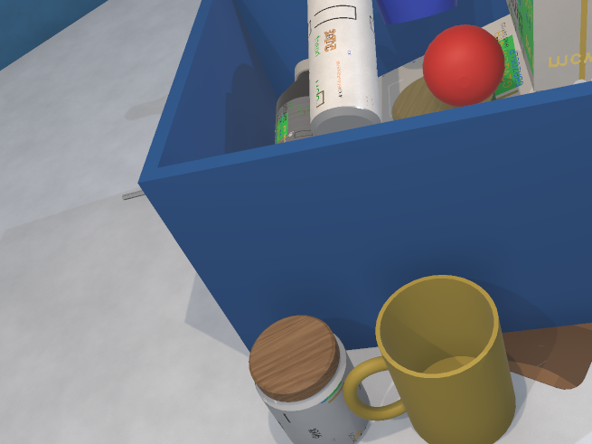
What's the depth of the box @ 582,8 in this frame? (in cm) No need to be exact. Leave out the unit.
Answer:
42
Guess how far the can @ 342,54 is from the lens. (in cm) No need to be exact. Leave out the unit.
Answer:
52
From the camera's point of view, is pixel 233,67 or pixel 332,144 farther away?
Answer:
pixel 233,67
